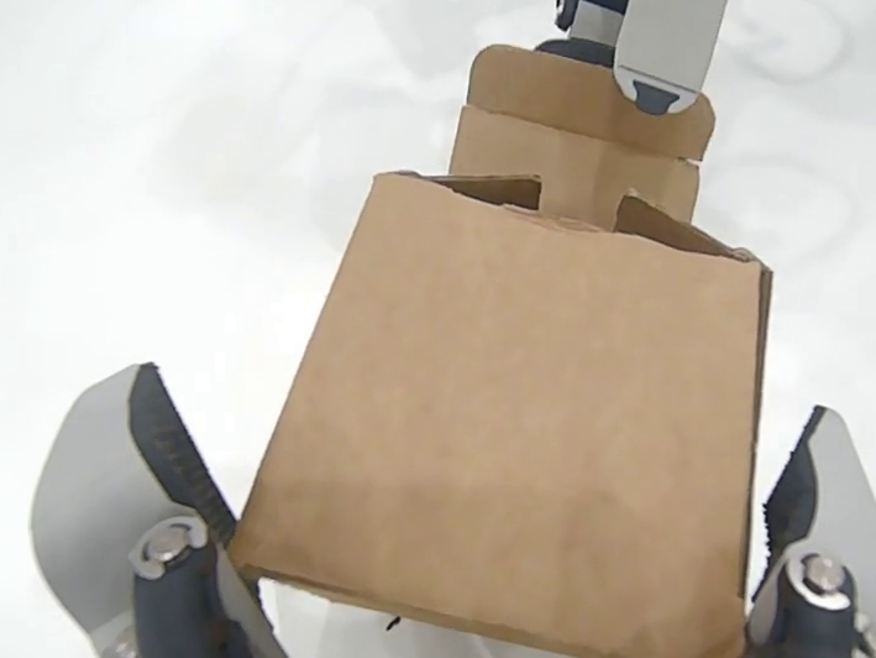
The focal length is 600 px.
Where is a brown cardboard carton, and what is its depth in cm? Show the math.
Pixel: (517, 433)
Opposite edges: (303, 359), (753, 460)
Apparent size = √((753 − 303)² + (460 − 359)²) = 461 px
Actual size ≈ 7.8 cm
Distance = focal length × actual size / apparent size = 600 × 7.8 / 461 = 10.2 cm
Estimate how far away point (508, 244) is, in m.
0.112
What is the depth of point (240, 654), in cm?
7.2
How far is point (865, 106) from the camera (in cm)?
25.9
